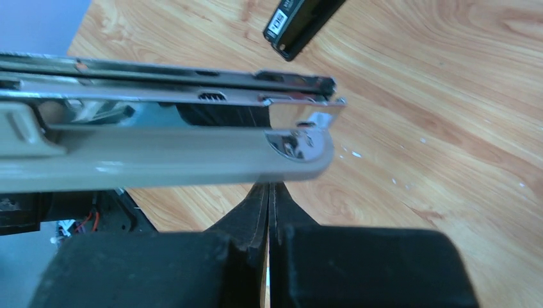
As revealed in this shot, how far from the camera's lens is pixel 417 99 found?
0.23 m

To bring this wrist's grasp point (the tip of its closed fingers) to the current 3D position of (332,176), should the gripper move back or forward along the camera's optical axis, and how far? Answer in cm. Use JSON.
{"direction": "forward", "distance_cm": 10.4}

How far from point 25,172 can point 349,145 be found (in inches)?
8.78

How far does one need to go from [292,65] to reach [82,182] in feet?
0.78

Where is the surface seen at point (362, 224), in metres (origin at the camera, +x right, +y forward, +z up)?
(0.081, 0.236, -0.062)

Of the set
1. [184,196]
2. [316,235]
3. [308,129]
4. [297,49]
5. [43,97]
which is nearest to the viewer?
[316,235]

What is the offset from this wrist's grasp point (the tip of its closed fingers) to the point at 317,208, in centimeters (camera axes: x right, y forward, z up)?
(5.1, 10.6, -3.4)

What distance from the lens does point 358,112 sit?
0.819 feet

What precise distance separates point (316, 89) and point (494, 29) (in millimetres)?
190

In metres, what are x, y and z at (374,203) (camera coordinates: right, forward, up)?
(0.090, 0.234, -0.043)

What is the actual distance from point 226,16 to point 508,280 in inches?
14.38

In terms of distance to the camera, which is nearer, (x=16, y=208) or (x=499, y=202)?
(x=499, y=202)

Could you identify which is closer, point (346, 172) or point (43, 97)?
point (43, 97)

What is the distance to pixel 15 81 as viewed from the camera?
78 millimetres

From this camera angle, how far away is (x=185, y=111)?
95mm

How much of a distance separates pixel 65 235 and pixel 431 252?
1.718 feet

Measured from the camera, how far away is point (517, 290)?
18.7 cm

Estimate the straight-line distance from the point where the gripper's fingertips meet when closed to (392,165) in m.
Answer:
0.14

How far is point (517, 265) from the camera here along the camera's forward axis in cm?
18.9

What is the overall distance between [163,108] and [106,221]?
35.7 centimetres

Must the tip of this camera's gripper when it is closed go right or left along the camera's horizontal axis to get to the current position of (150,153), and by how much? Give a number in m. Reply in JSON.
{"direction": "left", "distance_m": 0.033}

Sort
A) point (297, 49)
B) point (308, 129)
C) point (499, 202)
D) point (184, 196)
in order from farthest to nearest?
1. point (184, 196)
2. point (297, 49)
3. point (499, 202)
4. point (308, 129)

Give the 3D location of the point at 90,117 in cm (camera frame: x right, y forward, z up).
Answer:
(-5.6, 8.6, 1.1)

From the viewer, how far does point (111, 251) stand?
0.106 ft

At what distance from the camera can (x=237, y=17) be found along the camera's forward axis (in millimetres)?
326

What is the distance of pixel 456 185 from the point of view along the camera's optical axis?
8.25 inches

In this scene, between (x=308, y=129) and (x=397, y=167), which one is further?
(x=397, y=167)
